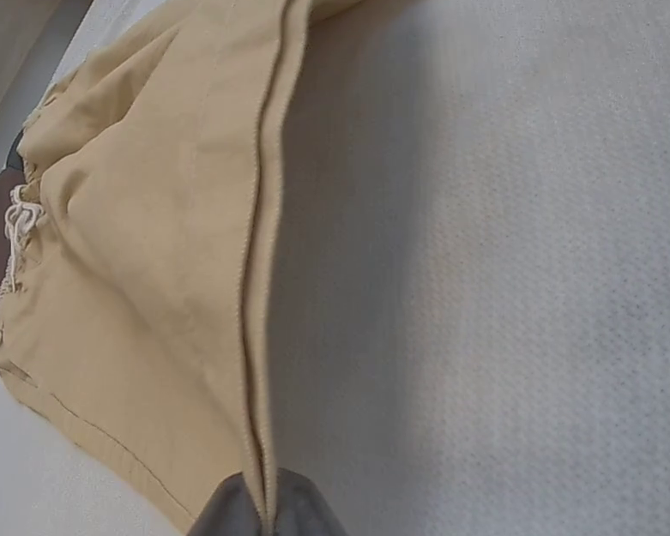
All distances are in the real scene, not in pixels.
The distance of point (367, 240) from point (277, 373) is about five centimetres.
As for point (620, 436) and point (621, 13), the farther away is point (621, 13).
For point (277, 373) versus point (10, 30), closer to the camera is point (277, 373).
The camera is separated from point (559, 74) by eleven centimetres.
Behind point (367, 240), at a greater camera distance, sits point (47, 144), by seventeen centimetres.
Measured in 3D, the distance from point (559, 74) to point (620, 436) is nine centimetres.
